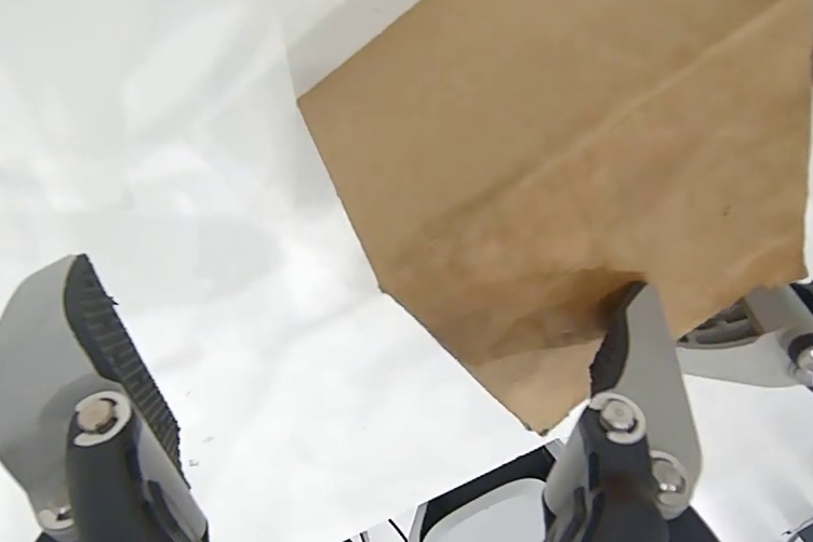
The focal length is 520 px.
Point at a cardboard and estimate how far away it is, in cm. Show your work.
Location: (594, 111)
Endpoints: (374, 270), (812, 7)
Apparent size = sqrt((812 - 374)^2 + (270 - 7)^2) = 511 px
True size: about 8.6 cm
Depth = focal length * true size / apparent size = 520 * 8.6 / 511 = 8.8 cm
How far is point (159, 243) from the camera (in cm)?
15.9
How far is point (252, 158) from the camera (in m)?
0.150
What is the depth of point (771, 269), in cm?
12.0
